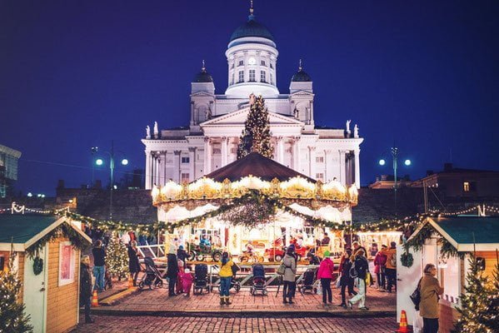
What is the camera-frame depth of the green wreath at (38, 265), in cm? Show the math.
Edge pixels: (38, 256), (38, 275)
Actual span parallel to the image plane ~ 36.3 cm
Span in the image = 275 - 256 = 19 px
Focal length ~ 560 px
Depth = focal length * actual span / span in the image = 560 * 36.3 / 19 = 1069.9 cm
